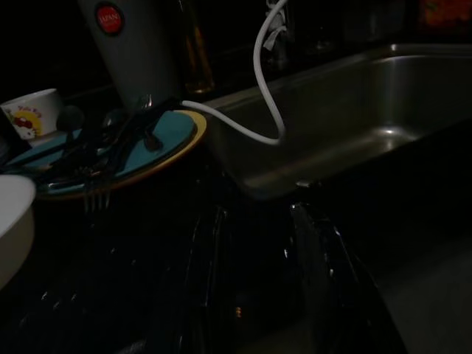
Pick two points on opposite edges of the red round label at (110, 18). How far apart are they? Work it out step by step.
Actual size ≈ 3.7 cm
Edges: (98, 23), (121, 15)
Size in the image = √((121 − 98)² + (23 − 15)²) = 24 px
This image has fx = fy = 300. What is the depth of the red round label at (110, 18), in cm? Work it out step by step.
Depth = focal length × actual size ÷ size in the image = 300 × 3.7 ÷ 24 = 46.2 cm
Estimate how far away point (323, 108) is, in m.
0.654
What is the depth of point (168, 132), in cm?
35.9
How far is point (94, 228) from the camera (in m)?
0.243
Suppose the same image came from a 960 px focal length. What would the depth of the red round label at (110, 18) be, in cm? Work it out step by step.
Depth = focal length × actual size ÷ size in the image = 960 × 3.7 ÷ 24 = 148.0 cm
